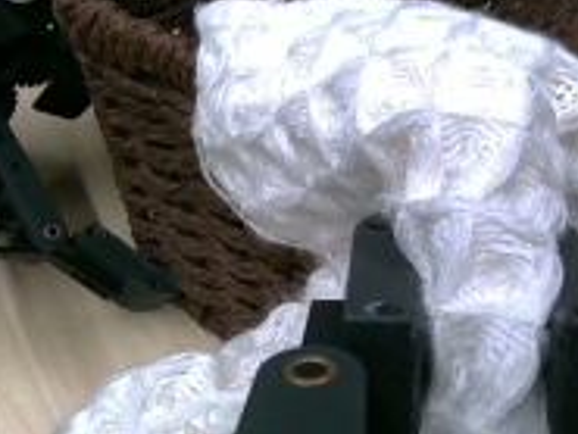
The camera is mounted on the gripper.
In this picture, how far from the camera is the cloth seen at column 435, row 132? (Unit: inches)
Estimated at 3.3 in.

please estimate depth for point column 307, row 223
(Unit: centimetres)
Somewhere near 10.6 cm.

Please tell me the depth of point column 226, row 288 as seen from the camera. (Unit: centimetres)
It's about 22.4 cm away.

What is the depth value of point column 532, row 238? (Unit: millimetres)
80 mm, roughly.

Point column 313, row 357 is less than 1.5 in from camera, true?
no

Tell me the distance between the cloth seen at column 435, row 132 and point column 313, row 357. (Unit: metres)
They're about 0.032 m apart.

